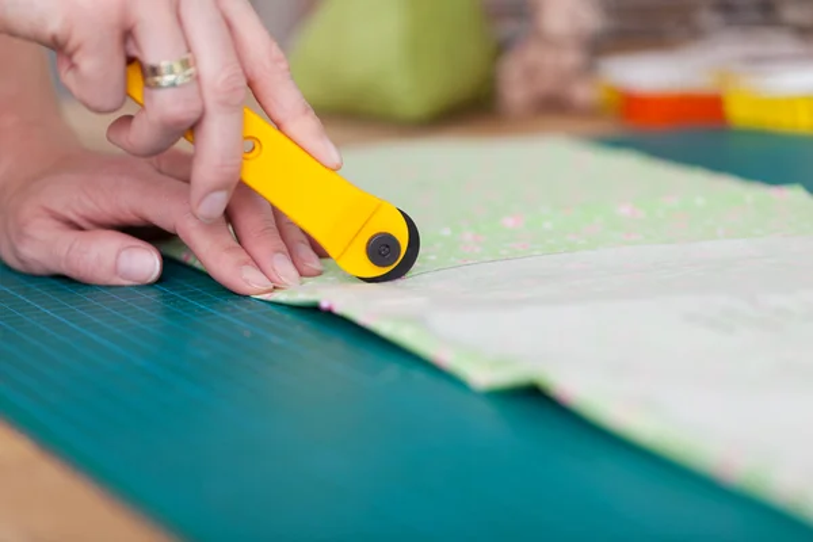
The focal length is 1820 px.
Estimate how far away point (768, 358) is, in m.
0.603
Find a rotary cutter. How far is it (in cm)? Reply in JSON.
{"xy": [320, 201], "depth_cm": 71.4}
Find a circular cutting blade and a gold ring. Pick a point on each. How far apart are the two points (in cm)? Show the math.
Circular cutting blade: at (407, 255), depth ~ 72.6 cm
Gold ring: at (170, 72), depth ~ 66.9 cm
Gap across the image ~ 11.0 cm
Depth gap = 72.6 - 66.9 = 5.7 cm
Total distance = sqrt(gap across the image**2 + depth gap**2) = sqrt(11.0**2 + 5.7**2) = 12.4 cm
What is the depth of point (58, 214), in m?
0.781
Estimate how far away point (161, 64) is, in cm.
66.9
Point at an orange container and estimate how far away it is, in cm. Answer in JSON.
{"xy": [672, 109], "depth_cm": 141.4}
